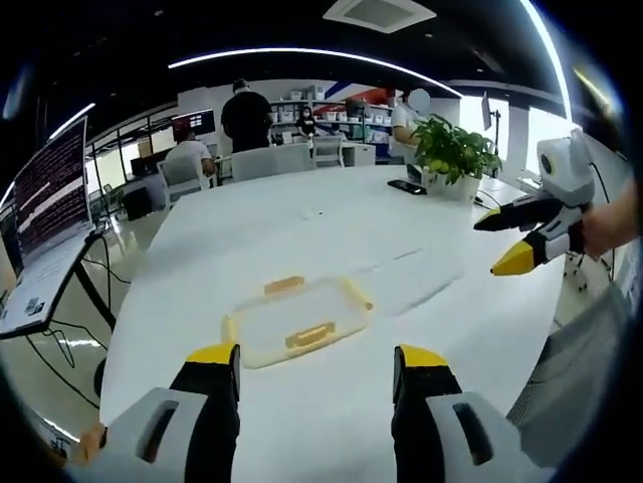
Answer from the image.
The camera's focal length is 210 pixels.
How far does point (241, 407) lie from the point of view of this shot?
Close to 16.6 cm.
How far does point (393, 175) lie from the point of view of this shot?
Close to 100.4 cm.
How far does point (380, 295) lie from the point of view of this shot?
Close to 30.5 cm.
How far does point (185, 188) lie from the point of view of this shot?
Close to 154.6 cm.
